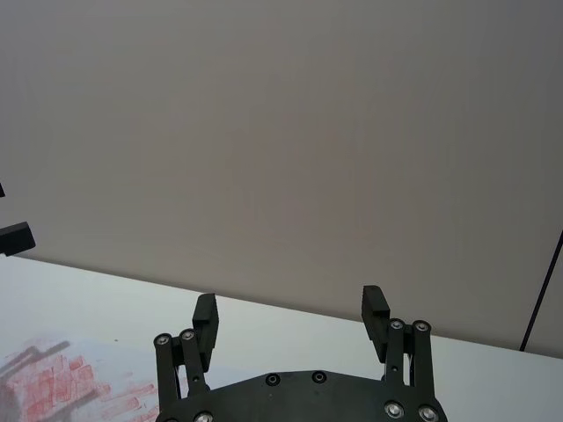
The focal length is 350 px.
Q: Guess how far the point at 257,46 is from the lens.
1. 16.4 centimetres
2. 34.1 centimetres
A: 2. 34.1 centimetres
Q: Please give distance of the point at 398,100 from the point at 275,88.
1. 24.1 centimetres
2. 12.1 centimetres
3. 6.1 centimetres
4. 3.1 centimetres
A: 2. 12.1 centimetres
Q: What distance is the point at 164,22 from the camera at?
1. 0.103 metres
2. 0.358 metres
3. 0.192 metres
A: 2. 0.358 metres
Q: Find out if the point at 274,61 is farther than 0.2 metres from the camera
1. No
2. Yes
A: 2. Yes
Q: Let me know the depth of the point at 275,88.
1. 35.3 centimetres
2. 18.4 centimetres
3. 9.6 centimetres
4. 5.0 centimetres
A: 1. 35.3 centimetres
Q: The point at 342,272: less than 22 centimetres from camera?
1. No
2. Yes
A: 1. No
